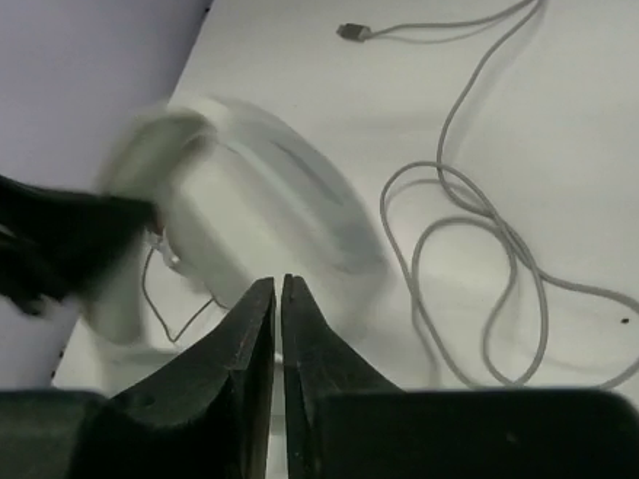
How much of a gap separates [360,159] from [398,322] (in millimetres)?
172

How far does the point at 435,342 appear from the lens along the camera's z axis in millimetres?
439

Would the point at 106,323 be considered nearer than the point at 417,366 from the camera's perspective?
Yes

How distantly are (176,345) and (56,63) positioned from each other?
18.34 inches

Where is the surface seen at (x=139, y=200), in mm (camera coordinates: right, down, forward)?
(-117, -26, 369)

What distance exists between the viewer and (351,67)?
2.012 feet

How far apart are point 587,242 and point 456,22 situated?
25.5 cm

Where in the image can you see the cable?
(472, 201)

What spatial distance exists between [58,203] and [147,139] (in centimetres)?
6.5

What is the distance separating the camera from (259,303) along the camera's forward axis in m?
0.121

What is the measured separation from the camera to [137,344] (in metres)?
0.360

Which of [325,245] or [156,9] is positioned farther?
[156,9]

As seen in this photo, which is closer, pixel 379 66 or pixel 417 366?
pixel 417 366

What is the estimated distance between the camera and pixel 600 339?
365 mm

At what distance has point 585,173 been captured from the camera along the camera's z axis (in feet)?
1.332

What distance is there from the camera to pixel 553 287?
0.395 m

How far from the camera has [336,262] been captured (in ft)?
0.812

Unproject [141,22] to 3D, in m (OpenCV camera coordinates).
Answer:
(-0.283, -0.345, 0.890)
